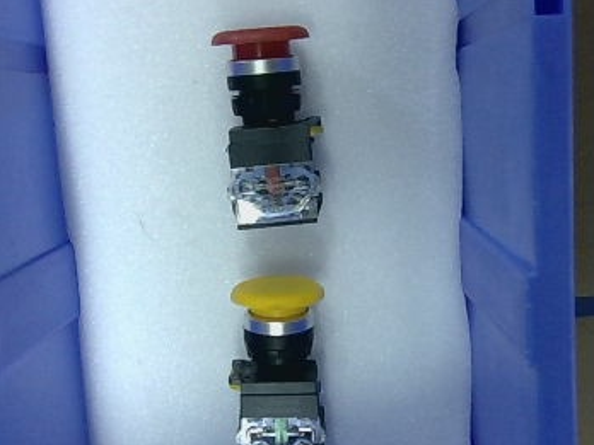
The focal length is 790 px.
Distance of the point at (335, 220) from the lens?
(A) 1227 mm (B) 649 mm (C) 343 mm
C
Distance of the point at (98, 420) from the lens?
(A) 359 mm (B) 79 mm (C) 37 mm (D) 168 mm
A
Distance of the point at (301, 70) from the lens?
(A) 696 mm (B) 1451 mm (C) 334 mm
C
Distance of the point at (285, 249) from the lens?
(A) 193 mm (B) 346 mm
B
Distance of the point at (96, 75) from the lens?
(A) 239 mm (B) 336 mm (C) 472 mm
B
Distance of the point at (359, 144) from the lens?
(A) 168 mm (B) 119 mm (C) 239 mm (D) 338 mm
D
